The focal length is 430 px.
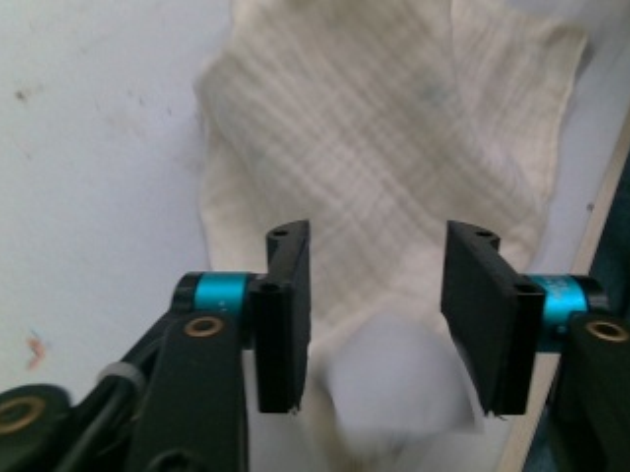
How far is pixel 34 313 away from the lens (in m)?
0.158

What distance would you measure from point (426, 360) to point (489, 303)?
78mm

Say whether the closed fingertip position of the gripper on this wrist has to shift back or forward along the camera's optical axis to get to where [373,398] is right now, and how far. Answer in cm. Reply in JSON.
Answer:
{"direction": "forward", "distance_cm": 3.0}

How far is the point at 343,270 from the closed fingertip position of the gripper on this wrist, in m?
0.053

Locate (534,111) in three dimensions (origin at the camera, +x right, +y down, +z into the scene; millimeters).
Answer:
(115, -65, 217)

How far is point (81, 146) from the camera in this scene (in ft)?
0.659

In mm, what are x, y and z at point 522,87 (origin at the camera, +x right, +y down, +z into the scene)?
(113, -81, 225)

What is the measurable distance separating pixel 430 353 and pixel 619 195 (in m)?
0.243

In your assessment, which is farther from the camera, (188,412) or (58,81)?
(58,81)

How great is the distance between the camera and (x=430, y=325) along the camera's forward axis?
15.7 cm

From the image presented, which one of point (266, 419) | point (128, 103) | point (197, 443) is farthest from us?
point (128, 103)

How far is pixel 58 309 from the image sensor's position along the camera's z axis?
15.9 cm

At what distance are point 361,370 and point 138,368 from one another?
0.312 ft

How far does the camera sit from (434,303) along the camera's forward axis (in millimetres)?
161

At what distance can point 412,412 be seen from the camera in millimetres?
140

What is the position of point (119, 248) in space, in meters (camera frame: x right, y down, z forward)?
(-0.077, 0.005, 0.172)

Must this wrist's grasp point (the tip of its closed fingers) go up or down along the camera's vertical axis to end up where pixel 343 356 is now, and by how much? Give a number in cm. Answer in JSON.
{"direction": "down", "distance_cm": 3.5}

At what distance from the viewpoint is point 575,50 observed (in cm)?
24.5

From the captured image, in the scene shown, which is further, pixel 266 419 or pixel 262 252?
pixel 262 252

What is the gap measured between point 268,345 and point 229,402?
2.1 cm

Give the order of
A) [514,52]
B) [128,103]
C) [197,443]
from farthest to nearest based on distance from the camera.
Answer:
[514,52] > [128,103] > [197,443]

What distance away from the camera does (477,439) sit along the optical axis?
136 mm

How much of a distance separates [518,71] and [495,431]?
0.625 feet

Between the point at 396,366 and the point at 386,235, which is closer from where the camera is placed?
the point at 396,366

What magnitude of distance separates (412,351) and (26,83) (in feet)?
0.749

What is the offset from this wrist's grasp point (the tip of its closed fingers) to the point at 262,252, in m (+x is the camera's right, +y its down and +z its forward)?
(-0.036, -0.001, 0.057)

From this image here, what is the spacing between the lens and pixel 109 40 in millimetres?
243
